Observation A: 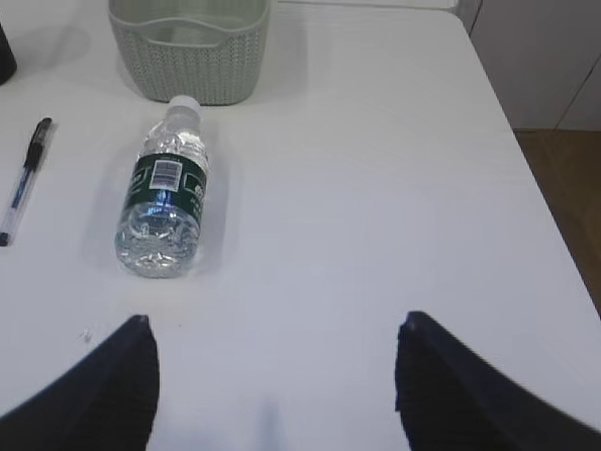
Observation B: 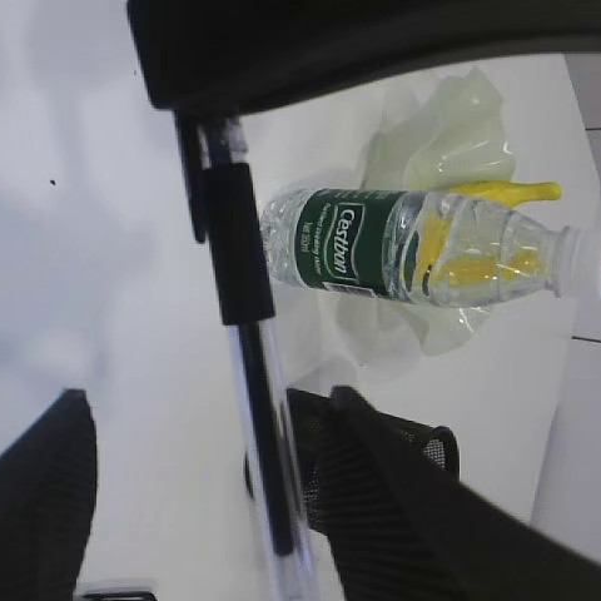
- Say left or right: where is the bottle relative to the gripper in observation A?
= left
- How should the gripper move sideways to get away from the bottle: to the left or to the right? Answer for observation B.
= left
